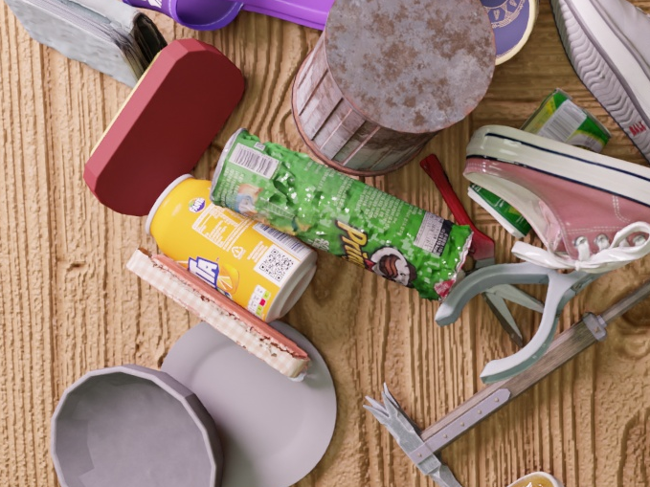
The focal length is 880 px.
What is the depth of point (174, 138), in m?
0.777
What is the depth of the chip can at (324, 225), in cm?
75.9
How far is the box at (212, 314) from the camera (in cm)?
79.7
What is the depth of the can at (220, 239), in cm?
79.8
